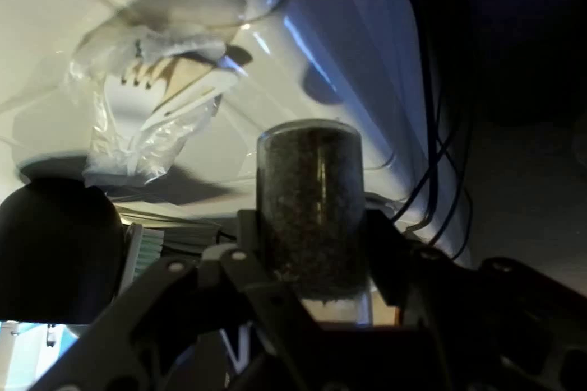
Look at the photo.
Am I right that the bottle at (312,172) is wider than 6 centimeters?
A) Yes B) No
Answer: B
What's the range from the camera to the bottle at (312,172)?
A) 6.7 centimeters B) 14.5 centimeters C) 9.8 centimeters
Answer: B
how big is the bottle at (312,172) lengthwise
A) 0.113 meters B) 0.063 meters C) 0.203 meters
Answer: B
